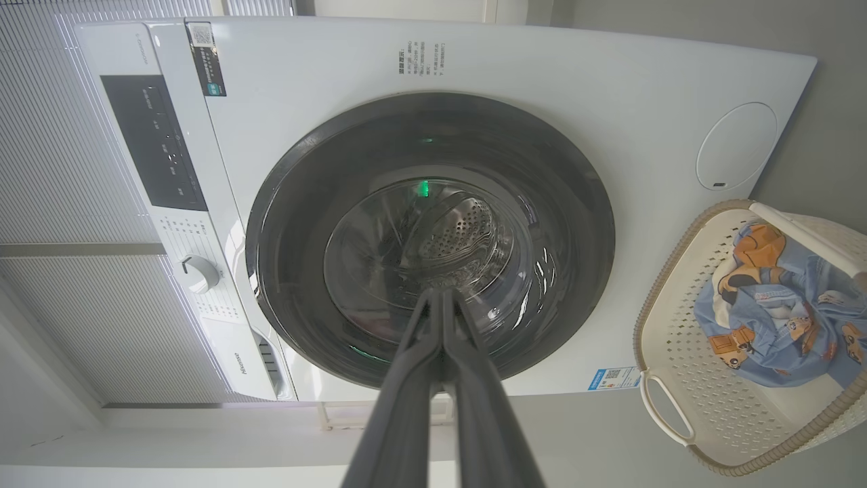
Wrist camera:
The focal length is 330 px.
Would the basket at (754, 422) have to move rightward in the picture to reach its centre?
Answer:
no
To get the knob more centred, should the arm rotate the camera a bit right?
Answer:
no
